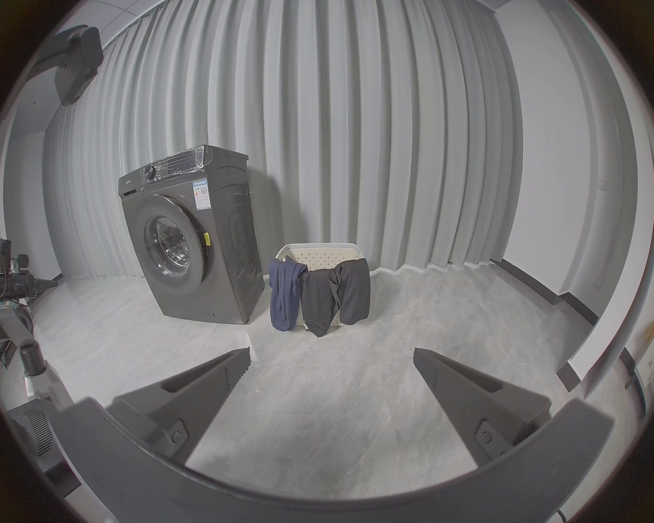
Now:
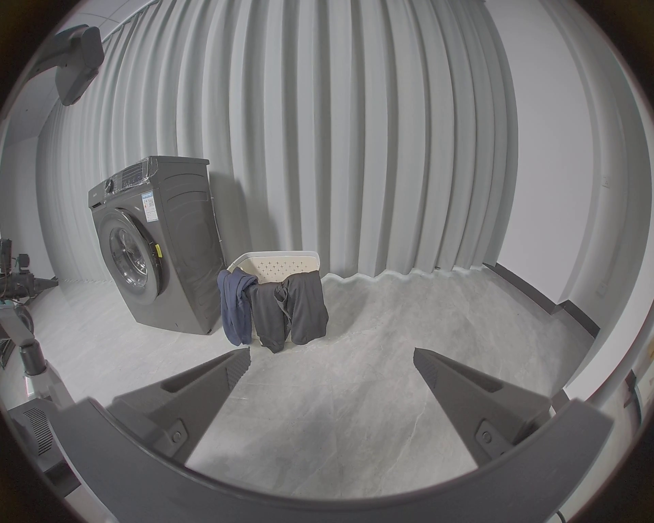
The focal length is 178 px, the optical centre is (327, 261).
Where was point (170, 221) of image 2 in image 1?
[221, 210]
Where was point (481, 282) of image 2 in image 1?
[489, 276]
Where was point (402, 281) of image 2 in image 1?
[420, 274]
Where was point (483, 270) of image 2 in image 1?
[491, 266]
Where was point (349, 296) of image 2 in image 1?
[376, 287]
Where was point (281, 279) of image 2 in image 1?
[319, 269]
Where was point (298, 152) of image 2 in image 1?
[331, 153]
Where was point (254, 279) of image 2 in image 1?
[305, 266]
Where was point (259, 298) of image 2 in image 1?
[311, 284]
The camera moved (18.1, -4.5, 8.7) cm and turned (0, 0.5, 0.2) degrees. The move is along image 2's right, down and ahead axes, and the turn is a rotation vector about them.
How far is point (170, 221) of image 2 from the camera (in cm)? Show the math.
In image 1: (221, 210)
Lens distortion: too large to triangulate
Depth by eye ≈ 54.7 cm
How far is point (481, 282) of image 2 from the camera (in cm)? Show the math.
In image 1: (489, 276)
Lens distortion: too large to triangulate
Depth by eye ≈ 115.8 cm
